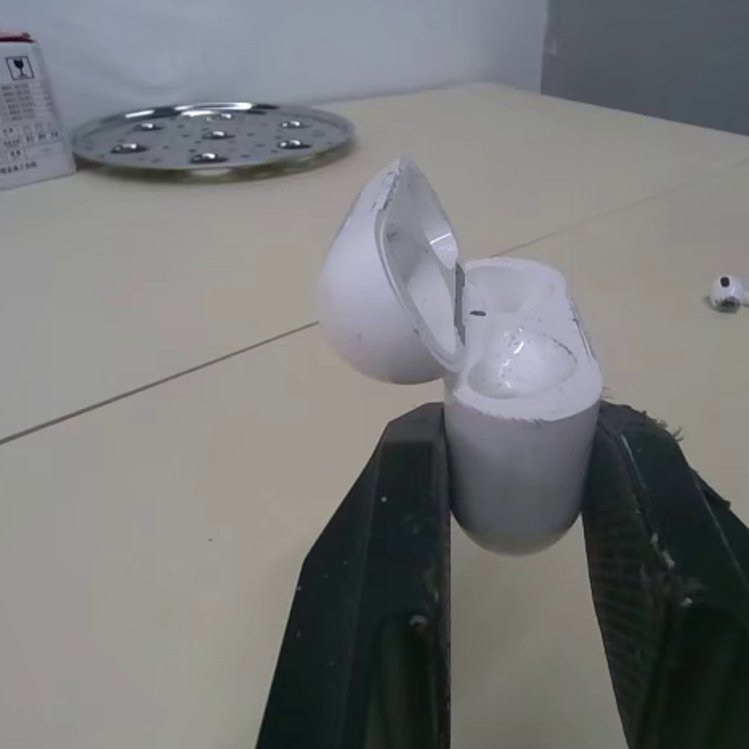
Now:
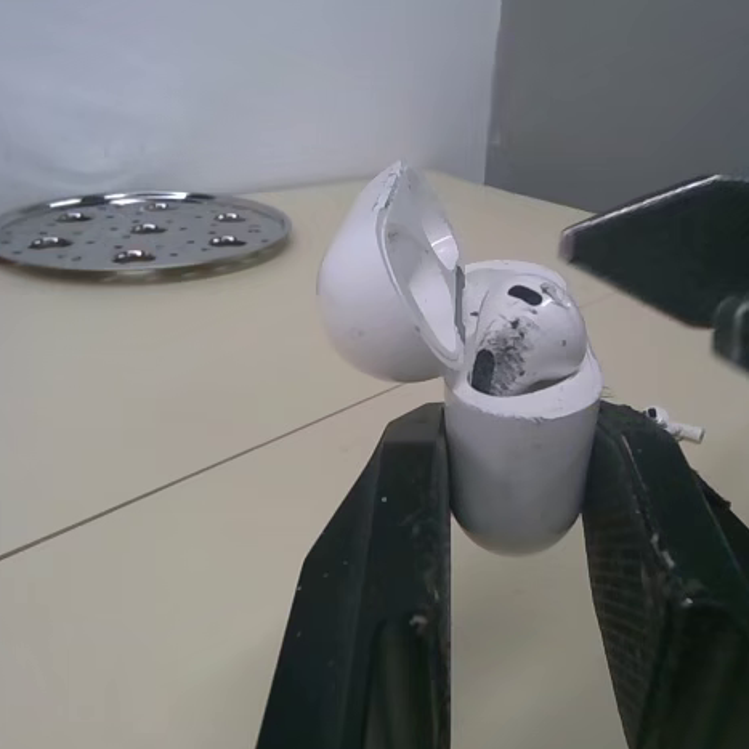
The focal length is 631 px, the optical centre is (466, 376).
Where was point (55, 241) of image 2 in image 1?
[133, 147]
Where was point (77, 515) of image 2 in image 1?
[185, 363]
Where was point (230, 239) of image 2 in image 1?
[296, 143]
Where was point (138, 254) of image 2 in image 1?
[212, 156]
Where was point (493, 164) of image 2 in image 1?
[548, 71]
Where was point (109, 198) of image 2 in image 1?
[180, 109]
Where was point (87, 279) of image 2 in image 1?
[166, 180]
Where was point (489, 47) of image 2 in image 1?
out of view
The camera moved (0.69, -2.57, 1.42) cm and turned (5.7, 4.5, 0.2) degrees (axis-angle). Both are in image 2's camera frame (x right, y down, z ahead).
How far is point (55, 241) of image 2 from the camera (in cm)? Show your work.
In image 1: (133, 147)
Lens distortion: too large to triangulate
Estimated depth ≈ 39.8 cm
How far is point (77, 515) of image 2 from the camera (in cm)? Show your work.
In image 1: (185, 363)
Lens distortion: small
Corrected for the turn = (185, 363) rotated by (-5.7, -4.5, -0.2) degrees = (122, 428)
Shift in y = 428 - 515 = -87 px
Pixels from centre = 428 - 376 = 52 px
Depth = (focal length × move down - pixels from centre × move ahead) / shift = (631 × (-2.57) - 52 × 1.42) / (-87) = (-1621.67 - 73.84) / (-87) = -1695.51 / (-87) = 19.5 cm
